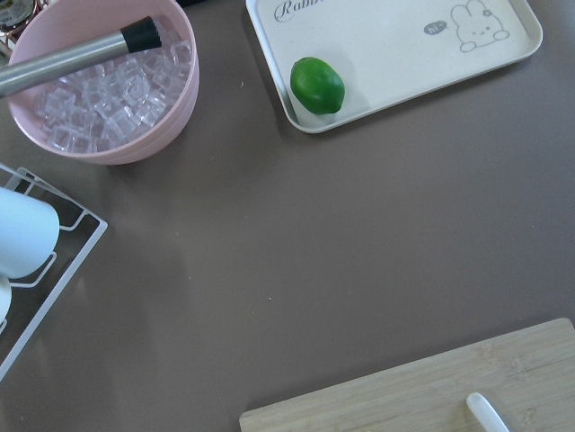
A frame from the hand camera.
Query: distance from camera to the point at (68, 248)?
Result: Around 18.6 inches
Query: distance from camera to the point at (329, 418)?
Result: Around 15.4 inches
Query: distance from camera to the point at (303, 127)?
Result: Around 19.0 inches
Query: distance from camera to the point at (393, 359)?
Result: Around 16.2 inches
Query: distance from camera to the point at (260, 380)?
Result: Around 16.5 inches
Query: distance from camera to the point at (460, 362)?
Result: Around 15.4 inches
